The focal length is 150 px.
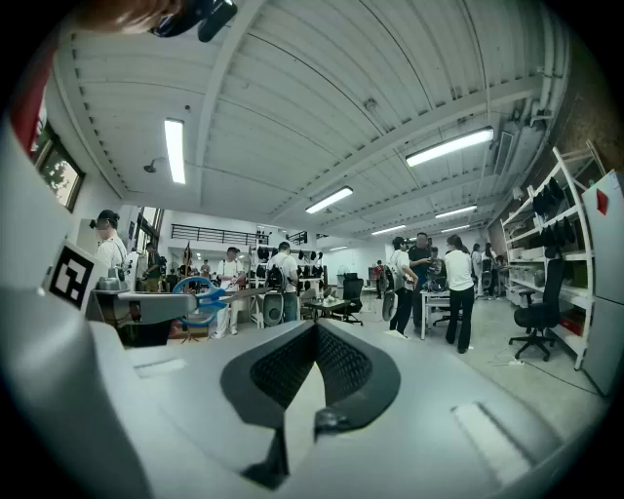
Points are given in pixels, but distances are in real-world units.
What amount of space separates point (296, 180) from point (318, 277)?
2.638 metres

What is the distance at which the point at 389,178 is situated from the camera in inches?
96.89

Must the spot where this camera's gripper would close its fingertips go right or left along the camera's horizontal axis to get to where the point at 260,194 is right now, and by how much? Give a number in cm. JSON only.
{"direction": "left", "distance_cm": 111.3}

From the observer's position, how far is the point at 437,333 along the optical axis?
5.740ft

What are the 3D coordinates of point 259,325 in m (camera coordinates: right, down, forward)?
(-1.113, 1.622, 2.742)

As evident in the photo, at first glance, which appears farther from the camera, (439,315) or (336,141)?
(439,315)

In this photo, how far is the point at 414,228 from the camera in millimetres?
4905

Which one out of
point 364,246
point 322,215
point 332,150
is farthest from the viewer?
point 364,246

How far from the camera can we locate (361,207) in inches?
147.38

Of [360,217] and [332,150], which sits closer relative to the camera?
[332,150]

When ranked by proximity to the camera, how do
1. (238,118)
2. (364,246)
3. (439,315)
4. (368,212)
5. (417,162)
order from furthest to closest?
(364,246)
(368,212)
(439,315)
(417,162)
(238,118)

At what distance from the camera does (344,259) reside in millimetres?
5781

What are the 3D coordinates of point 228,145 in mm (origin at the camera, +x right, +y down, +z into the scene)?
(-1126, -1346, 1565)

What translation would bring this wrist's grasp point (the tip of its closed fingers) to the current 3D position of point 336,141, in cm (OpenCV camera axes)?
(31.6, -144.6, 158.5)

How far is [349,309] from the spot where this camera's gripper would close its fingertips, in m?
2.782

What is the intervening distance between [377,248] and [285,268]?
12.876ft

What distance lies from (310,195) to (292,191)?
0.457 metres

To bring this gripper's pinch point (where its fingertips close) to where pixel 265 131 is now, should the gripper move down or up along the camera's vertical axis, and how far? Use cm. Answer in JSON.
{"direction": "up", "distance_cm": 144.5}

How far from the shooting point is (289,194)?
301.5 centimetres

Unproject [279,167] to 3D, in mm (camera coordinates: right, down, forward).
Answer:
(-545, -1276, 2149)

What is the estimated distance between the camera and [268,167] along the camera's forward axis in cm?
212.6

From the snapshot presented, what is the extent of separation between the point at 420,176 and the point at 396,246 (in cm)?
158.2

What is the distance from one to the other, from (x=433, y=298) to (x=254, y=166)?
359.2 cm

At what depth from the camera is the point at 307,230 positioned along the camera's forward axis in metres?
4.703

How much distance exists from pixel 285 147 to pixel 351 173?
4.008 feet

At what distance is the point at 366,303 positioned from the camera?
415.9 centimetres

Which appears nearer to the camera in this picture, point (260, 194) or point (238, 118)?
point (238, 118)
